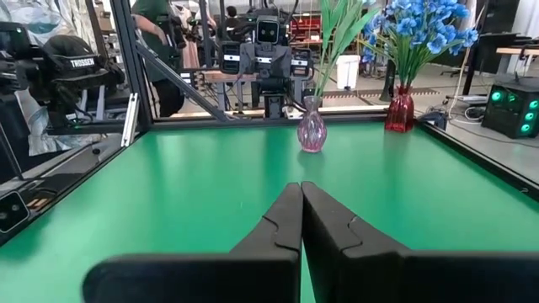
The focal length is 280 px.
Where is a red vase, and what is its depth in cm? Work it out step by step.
Position in the image: (400, 109)
Edges: (397, 131), (409, 86)
Apparent size = sqrt((409 - 397)**2 + (131 - 86)**2) = 47 px
Real size ~ 11.4 cm
Distance = focal length * real size / apparent size = 280 * 11.4 / 47 = 67.9 cm
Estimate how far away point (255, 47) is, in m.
0.559
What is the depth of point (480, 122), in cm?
303.3
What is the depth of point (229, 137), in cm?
71.6
